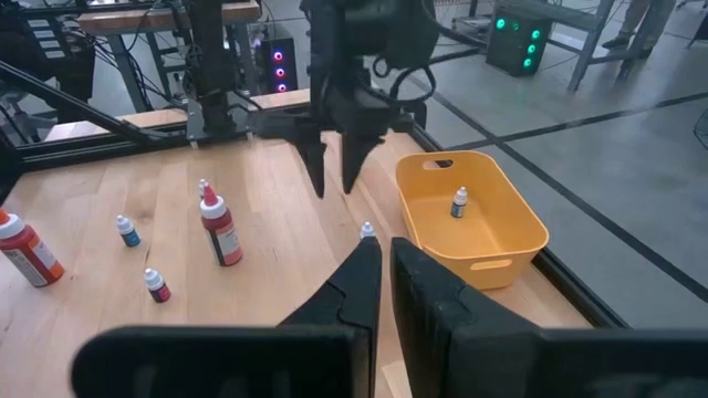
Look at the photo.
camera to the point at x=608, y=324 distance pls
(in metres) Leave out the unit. 0.387
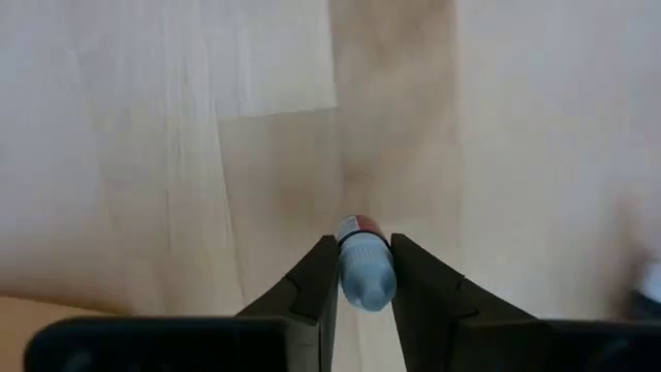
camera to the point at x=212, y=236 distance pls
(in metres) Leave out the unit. 0.141
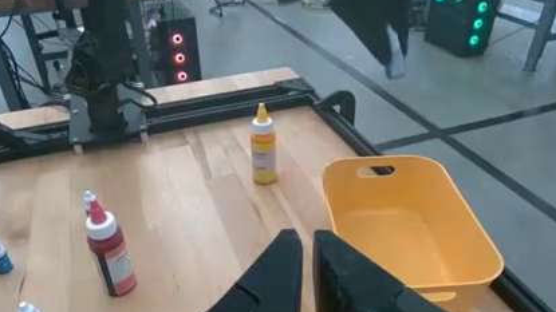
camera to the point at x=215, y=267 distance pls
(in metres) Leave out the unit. 0.496
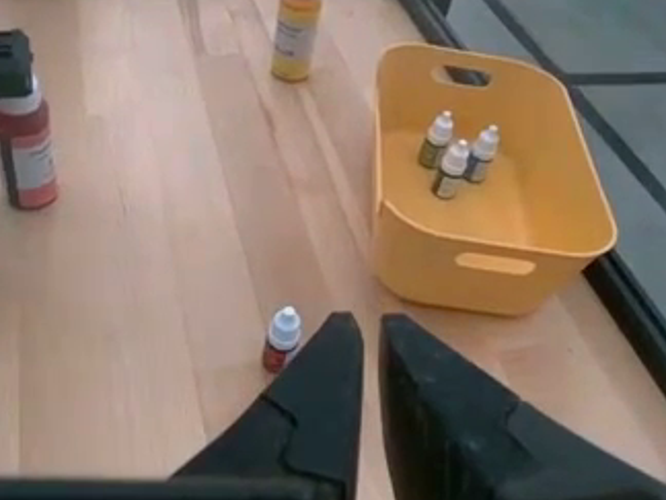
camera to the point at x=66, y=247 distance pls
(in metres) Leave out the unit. 0.420
